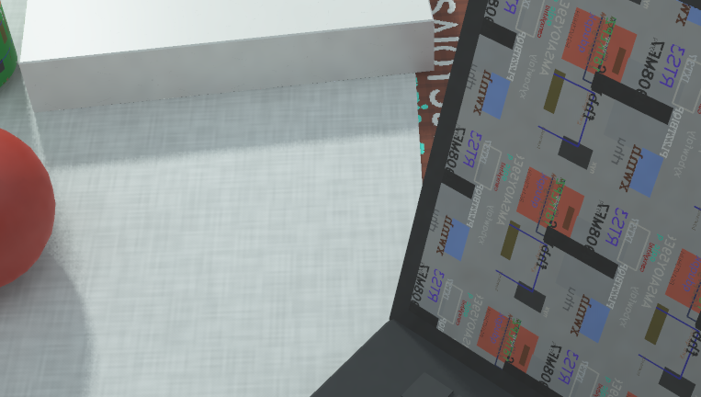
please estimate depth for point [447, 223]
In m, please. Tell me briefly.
Measured from the camera, point [447, 223] is 0.556 m away.
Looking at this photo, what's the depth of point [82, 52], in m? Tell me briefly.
The z-distance from the camera to point [82, 52] is 0.696 m.
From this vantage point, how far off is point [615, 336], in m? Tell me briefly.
From where the picture was taken, point [615, 336] is about 0.519 m away.
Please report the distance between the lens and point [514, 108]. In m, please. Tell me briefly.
Point [514, 108] is at a depth of 0.517 m.
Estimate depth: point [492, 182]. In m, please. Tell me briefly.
Point [492, 182] lies at roughly 0.534 m from the camera.
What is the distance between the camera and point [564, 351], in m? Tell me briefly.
Measured from the camera, point [564, 351] is 0.537 m away.
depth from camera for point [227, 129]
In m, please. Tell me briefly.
Relative to the camera, point [227, 129] sits at a depth of 0.703 m.
